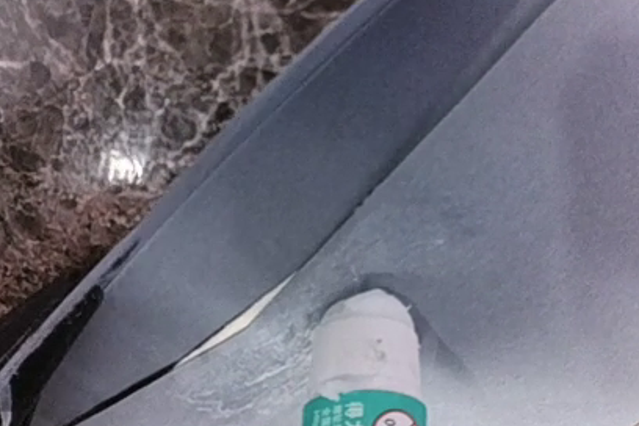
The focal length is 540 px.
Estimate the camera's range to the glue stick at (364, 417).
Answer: In camera coordinates, the glue stick at (364, 417) has a depth of 84 mm.
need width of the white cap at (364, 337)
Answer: Width-wise, the white cap at (364, 337) comes in at 20 mm.
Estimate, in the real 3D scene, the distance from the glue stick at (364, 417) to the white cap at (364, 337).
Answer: The white cap at (364, 337) lies at a distance from the glue stick at (364, 417) of about 16 mm.
